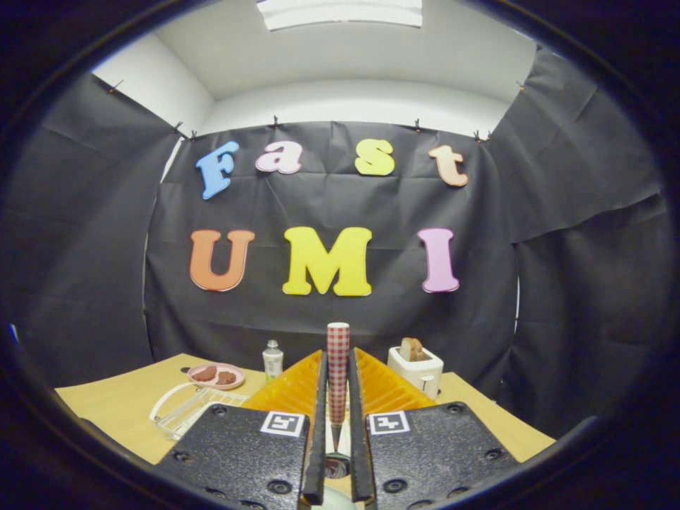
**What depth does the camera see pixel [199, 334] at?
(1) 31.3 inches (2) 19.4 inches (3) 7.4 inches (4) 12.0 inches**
(1)

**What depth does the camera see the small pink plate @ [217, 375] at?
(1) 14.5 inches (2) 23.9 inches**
(2)

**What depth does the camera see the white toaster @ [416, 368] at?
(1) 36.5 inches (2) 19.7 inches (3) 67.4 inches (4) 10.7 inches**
(2)

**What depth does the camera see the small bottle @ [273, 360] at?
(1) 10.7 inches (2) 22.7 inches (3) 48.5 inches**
(2)

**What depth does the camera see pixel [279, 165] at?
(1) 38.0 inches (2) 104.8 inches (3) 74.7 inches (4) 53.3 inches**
(1)

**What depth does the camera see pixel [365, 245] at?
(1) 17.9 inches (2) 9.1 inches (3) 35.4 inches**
(3)

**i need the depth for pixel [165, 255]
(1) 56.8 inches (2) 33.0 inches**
(2)

